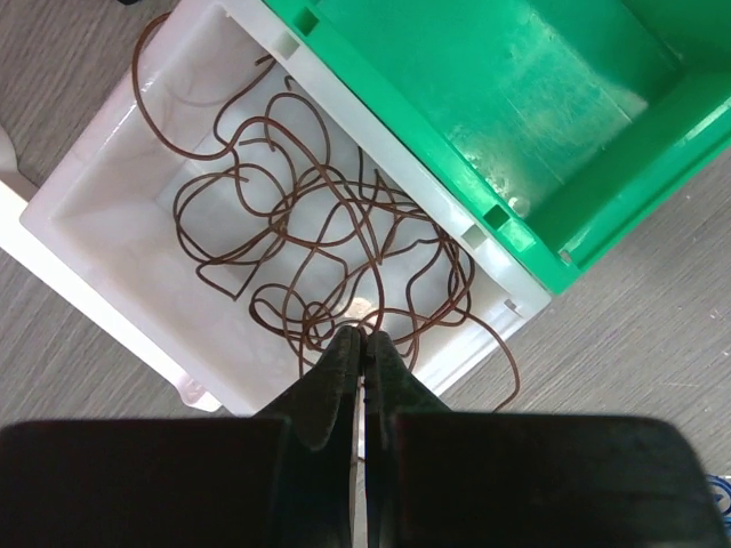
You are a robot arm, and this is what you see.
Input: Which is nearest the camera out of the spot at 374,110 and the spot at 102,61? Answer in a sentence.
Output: The spot at 374,110 is in front.
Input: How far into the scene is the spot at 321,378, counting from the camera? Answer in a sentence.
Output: Its depth is about 0.101m.
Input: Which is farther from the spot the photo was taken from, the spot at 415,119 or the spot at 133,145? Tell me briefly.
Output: The spot at 133,145.
